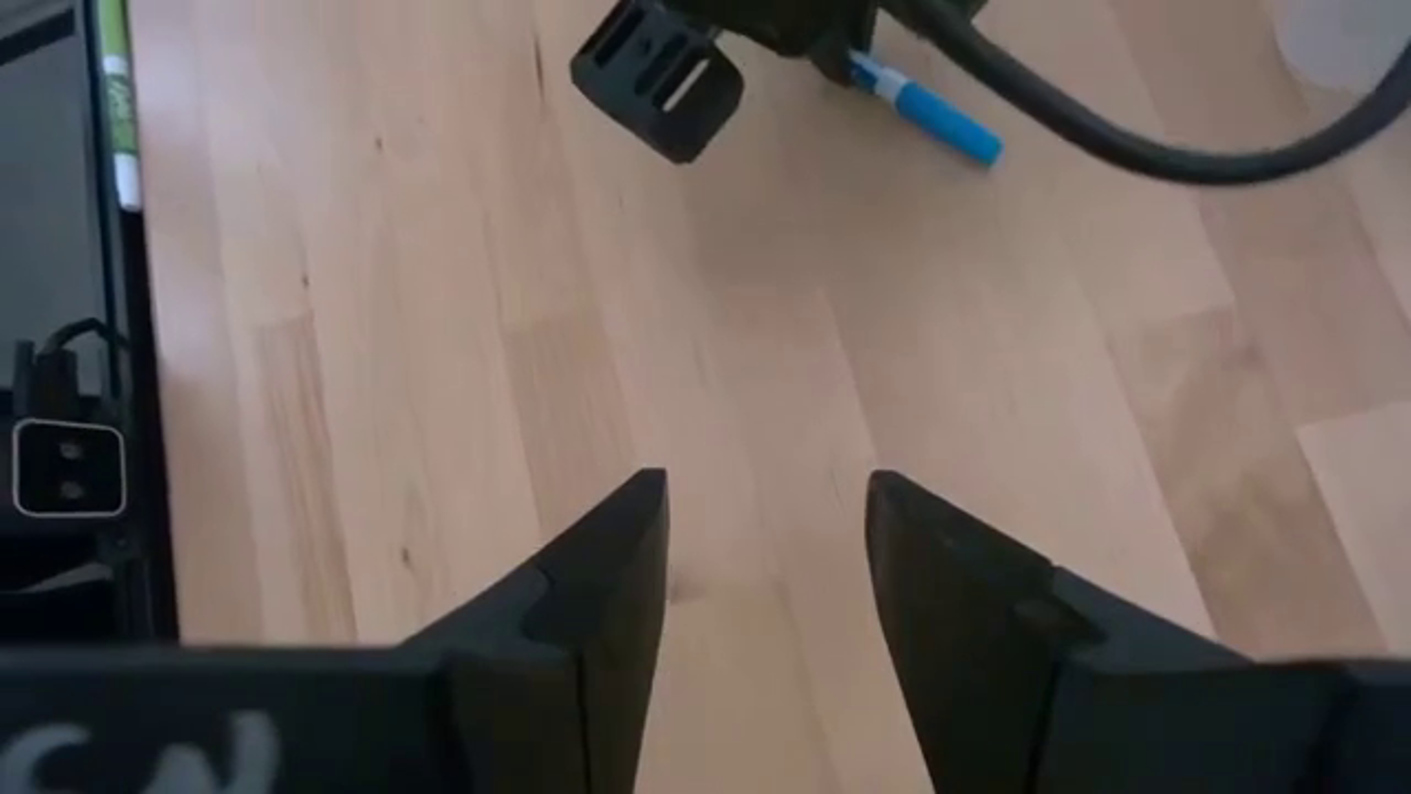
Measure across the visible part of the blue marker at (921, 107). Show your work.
Actual size ≈ 7.3 cm
Opposite edges: (852, 61), (997, 157)
Size in the image = √((997 - 852)² + (157 - 61)²) = 174 px
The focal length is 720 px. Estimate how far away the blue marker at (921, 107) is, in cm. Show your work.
Depth = focal length × actual size / size in the image = 720 × 7.3 / 174 = 30.2 cm
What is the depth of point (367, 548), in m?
0.316
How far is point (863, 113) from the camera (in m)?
0.299
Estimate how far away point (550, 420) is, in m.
0.307
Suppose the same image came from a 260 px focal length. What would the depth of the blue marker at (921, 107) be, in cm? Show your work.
Depth = focal length × actual size / size in the image = 260 × 7.3 / 174 = 10.9 cm
